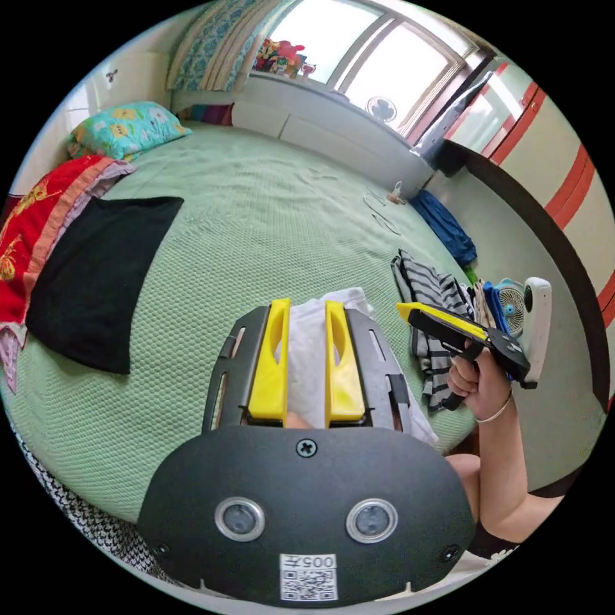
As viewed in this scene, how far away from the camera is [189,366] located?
187 mm

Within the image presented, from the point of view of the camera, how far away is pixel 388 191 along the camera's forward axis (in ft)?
3.943

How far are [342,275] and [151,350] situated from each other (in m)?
0.364

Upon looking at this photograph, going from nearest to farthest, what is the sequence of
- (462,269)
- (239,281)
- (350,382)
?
(350,382) → (239,281) → (462,269)

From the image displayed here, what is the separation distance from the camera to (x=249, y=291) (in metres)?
0.270

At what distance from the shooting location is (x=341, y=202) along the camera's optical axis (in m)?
0.626

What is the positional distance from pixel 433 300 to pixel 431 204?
4.726 feet

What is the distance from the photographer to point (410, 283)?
1.402 ft

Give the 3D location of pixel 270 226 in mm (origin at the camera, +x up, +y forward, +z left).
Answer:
(185, 363, 82)

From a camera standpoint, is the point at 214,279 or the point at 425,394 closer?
the point at 214,279

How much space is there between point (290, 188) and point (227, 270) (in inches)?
16.38

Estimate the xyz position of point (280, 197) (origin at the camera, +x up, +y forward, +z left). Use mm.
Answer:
(318, 443, 76)

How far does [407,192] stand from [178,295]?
2017mm

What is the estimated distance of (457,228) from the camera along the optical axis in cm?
103.8

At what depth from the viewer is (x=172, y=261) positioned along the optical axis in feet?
0.764

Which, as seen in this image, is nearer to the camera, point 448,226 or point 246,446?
point 246,446

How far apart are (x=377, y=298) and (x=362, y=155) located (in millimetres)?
1453

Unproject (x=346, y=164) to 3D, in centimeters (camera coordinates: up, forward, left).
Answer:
(118.8, 116.1, -31.3)

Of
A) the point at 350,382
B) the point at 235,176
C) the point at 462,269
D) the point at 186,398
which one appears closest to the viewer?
the point at 350,382

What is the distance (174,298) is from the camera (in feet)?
0.689

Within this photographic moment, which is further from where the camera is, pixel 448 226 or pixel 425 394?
pixel 448 226

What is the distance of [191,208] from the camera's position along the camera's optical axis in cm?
30.5

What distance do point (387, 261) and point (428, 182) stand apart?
172.9 centimetres
